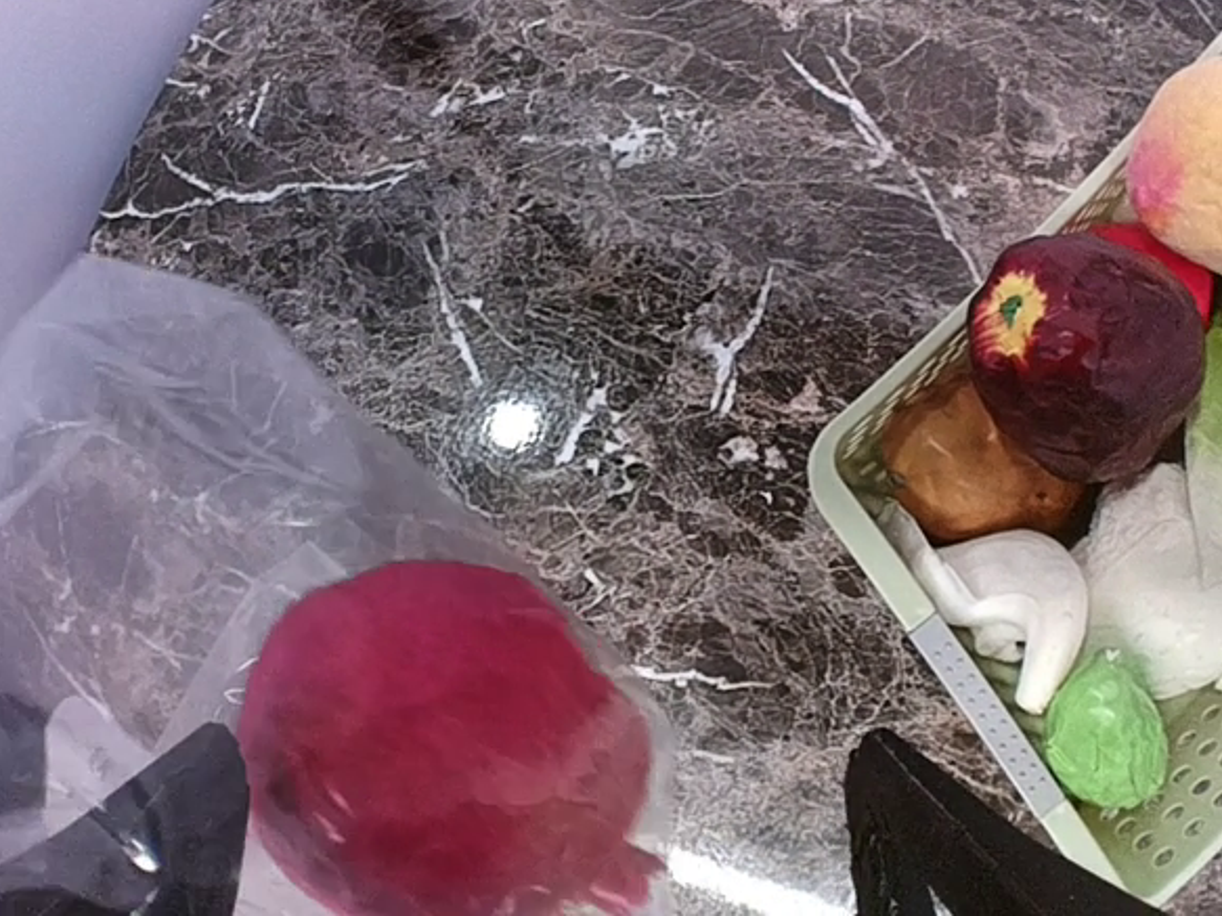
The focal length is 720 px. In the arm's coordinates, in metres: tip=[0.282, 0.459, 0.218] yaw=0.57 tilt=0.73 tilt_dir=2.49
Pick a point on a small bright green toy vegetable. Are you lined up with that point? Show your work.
Small bright green toy vegetable: at (1105, 747)
Where the gripper would land if it went straight down: (692, 646)
Gap right in the image ≈ 0.131 m
Gap up in the image ≈ -0.028 m
Image right, in the arm's axes = (cos(yaw), sin(yaw)) = (cos(0.57), sin(0.57)) = (0.842, 0.540)
Image up, in the arm's axes = (-sin(yaw), cos(yaw)) = (-0.540, 0.842)
Move = gap right × image right + gap up × image up = 0.131 × (0.842, 0.540) + (-0.028) × (-0.540, 0.842) = (0.125, 0.047) m
New position = tip + move = (0.282, 0.459) + (0.125, 0.047) = (0.407, 0.506) m
Distance to move = √(0.125² + 0.047²) = 0.134 m
Lined up (within 0.02 m)? 0.134 ≥ 0.02, so no
